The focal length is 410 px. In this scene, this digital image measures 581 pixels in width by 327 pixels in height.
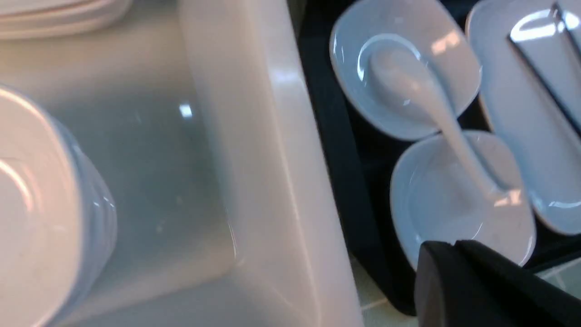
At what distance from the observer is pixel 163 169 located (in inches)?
11.60

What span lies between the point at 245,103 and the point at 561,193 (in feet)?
1.061

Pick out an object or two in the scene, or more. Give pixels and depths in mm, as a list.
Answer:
- spoon [430,100]: 343 mm

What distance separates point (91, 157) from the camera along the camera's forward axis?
28.3cm

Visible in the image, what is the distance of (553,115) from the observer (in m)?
0.385

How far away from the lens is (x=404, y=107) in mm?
339

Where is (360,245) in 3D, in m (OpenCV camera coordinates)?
(0.051, 0.058, 0.306)

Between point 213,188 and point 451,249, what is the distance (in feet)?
0.715

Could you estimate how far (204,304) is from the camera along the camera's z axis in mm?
273

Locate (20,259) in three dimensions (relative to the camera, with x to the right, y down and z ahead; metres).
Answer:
(-0.118, 0.039, 0.179)

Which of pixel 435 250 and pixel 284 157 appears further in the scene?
pixel 284 157

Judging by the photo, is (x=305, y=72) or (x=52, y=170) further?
(x=305, y=72)

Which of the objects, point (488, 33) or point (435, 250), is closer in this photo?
point (435, 250)

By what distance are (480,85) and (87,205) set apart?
1.079 feet

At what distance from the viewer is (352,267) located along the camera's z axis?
0.317 metres

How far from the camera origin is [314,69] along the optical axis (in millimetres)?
318

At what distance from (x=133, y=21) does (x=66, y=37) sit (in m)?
0.047

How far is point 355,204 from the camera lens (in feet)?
1.011
